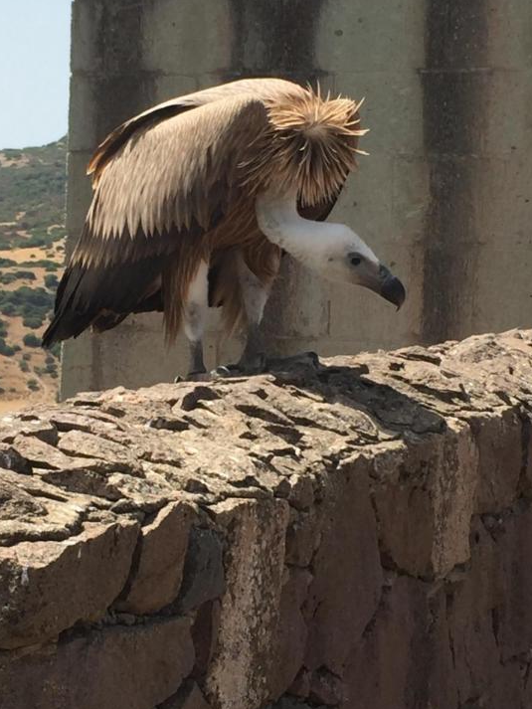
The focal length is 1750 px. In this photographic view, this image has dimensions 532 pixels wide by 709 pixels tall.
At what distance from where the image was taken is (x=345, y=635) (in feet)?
10.7

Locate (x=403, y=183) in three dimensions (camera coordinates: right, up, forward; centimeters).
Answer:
(68, 84, 864)

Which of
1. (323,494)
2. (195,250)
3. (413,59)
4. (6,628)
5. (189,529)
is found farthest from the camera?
(413,59)

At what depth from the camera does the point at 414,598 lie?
3658 mm

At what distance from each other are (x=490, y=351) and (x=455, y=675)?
1352 mm

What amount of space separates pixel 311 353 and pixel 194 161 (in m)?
1.02

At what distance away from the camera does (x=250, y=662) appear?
9.27 feet

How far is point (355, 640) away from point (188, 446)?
59 centimetres

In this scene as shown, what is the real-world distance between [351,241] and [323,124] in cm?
37

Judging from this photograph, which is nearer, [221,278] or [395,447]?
[395,447]

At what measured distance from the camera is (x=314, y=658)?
3124mm

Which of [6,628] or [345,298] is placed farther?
[345,298]

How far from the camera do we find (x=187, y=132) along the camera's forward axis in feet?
17.5

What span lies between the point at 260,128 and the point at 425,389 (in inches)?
47.7

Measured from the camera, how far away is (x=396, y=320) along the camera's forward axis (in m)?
8.75

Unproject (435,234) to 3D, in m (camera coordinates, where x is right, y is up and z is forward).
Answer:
(0.83, 0.59, 8.62)

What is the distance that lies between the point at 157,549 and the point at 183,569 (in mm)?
143

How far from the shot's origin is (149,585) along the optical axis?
2481 millimetres

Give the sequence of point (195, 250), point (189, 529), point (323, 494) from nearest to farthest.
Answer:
point (189, 529) → point (323, 494) → point (195, 250)

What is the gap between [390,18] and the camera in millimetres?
8547

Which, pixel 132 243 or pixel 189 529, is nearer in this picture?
pixel 189 529

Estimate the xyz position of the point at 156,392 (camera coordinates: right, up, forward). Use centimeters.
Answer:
(-22, -7, 346)

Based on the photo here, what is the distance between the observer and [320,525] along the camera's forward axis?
311cm
